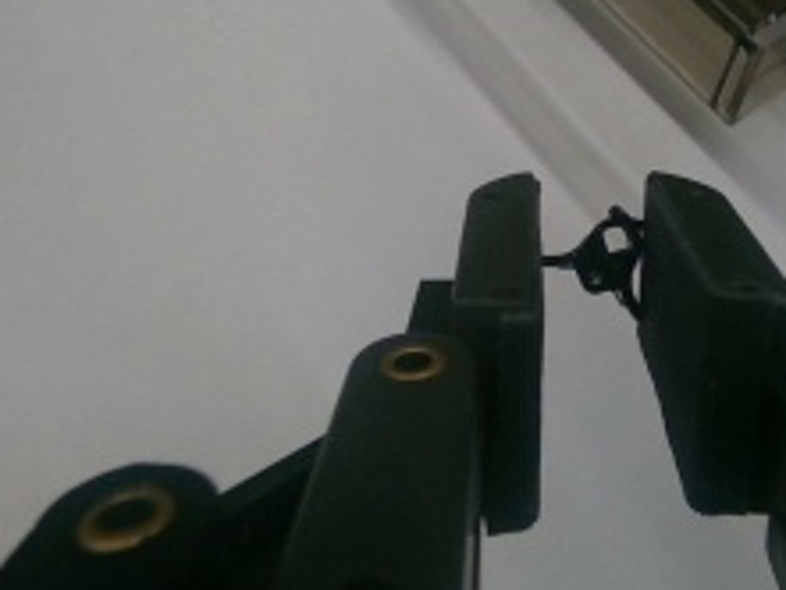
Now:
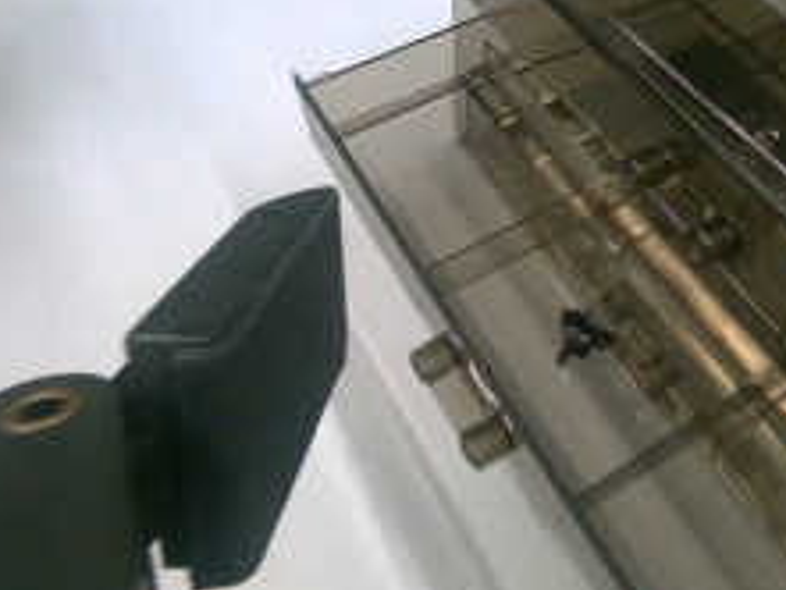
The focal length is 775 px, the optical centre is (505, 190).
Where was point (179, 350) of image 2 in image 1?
on the gripper
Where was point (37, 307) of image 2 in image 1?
out of view
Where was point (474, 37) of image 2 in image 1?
out of view
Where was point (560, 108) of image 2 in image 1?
out of view
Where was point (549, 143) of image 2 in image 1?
out of view
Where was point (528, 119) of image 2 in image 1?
out of view
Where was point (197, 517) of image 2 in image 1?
on the gripper
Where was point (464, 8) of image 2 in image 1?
out of view
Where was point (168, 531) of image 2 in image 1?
on the gripper
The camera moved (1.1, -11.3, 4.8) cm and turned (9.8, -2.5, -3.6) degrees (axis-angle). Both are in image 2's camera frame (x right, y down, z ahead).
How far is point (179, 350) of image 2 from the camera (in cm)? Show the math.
Match in image 1: it moves with the camera, so can't triangulate
Depth by eye ≈ 6.5 cm
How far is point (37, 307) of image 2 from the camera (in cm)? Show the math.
Match in image 1: out of view, so can't triangulate
Depth by eye ≈ 25.4 cm
